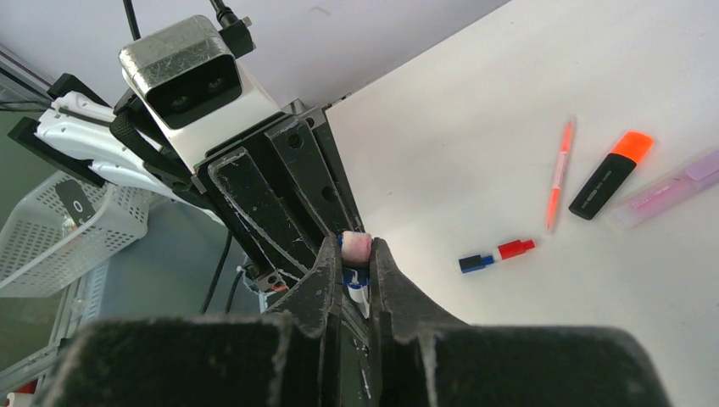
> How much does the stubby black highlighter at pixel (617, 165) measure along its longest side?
Measured along its longest side, the stubby black highlighter at pixel (617, 165) is about 10.7 cm.
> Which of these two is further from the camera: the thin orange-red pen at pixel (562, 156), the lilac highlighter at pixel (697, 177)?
From the camera's viewpoint, the farther of the thin orange-red pen at pixel (562, 156) and the lilac highlighter at pixel (697, 177) is the thin orange-red pen.
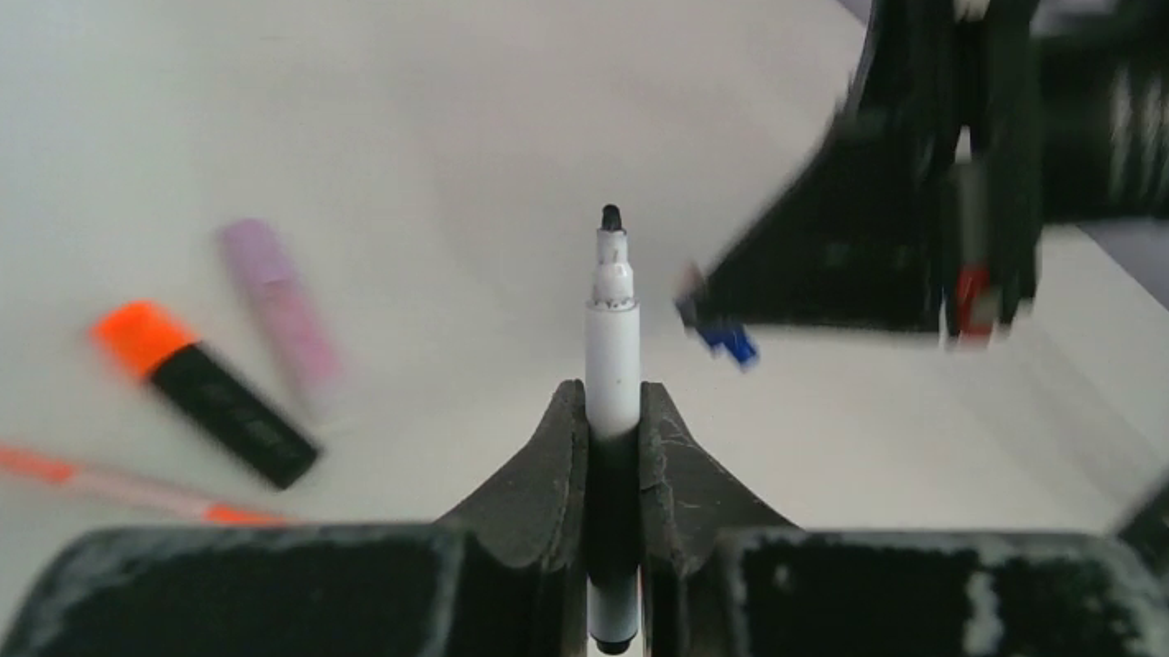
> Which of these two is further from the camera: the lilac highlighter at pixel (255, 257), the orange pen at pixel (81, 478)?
From the camera's viewpoint, the farther of the lilac highlighter at pixel (255, 257) and the orange pen at pixel (81, 478) is the lilac highlighter.
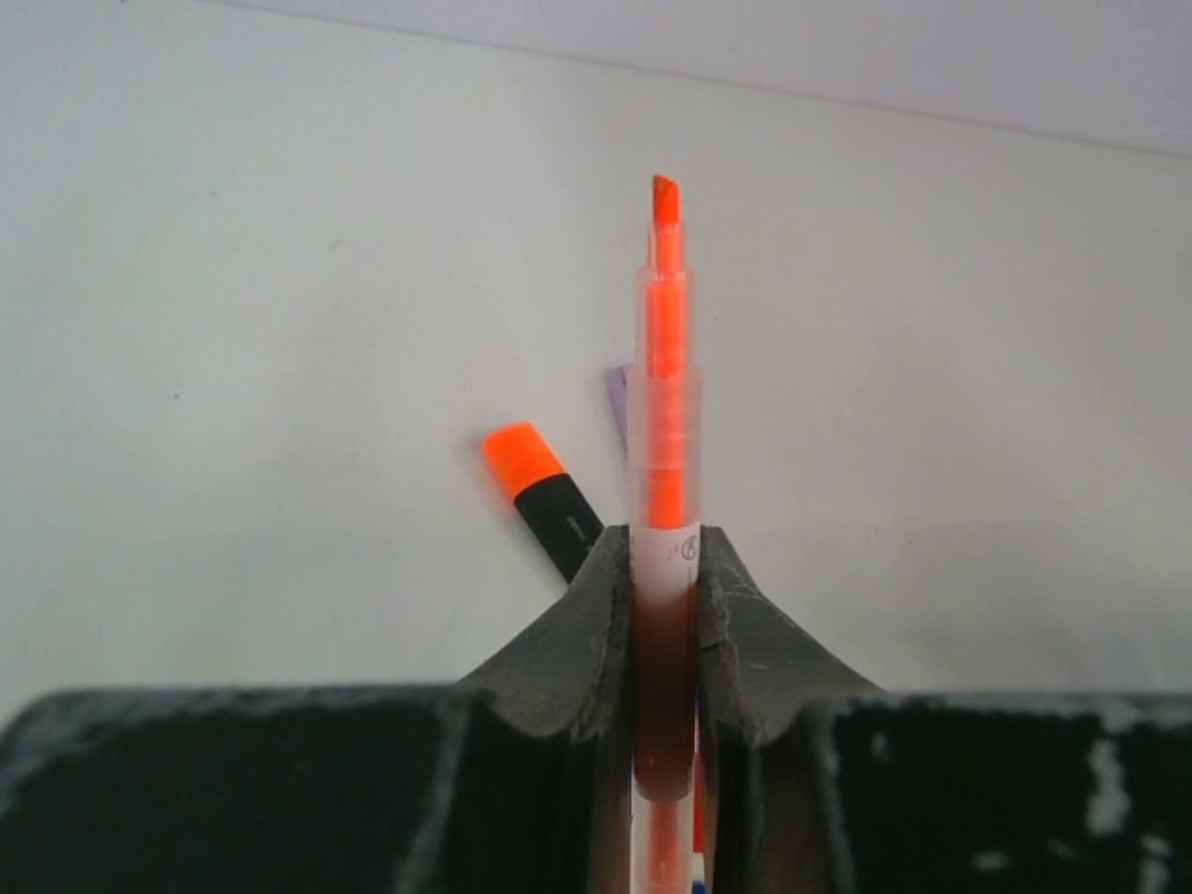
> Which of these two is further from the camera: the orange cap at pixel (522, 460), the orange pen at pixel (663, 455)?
From the camera's viewpoint, the farther of the orange cap at pixel (522, 460) and the orange pen at pixel (663, 455) is the orange cap.
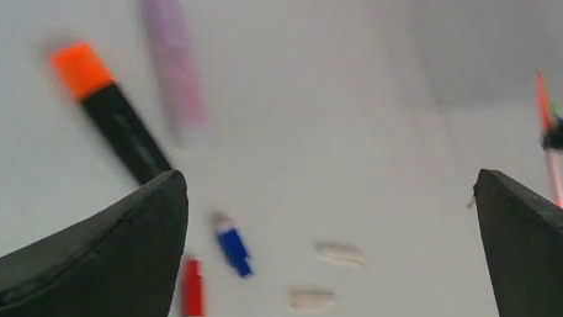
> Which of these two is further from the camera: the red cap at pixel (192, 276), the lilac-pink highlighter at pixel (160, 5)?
From the camera's viewpoint, the farther of the red cap at pixel (192, 276) and the lilac-pink highlighter at pixel (160, 5) is the lilac-pink highlighter.
